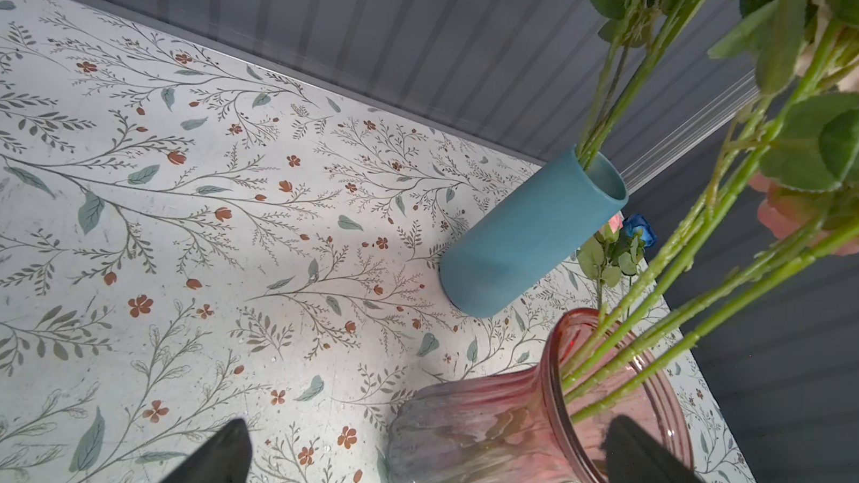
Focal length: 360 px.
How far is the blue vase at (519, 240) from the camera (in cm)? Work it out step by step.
Physical size ≈ 22.3 cm
Edges: (450, 300), (611, 163)
Size in the image = √((611 − 450)² + (300 − 163)²) = 211 px
Depth = focal length × physical size ÷ size in the image = 360 × 22.3 ÷ 211 = 38.0 cm
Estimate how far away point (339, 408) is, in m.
0.324
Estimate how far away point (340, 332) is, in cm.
35.9
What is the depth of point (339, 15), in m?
0.497
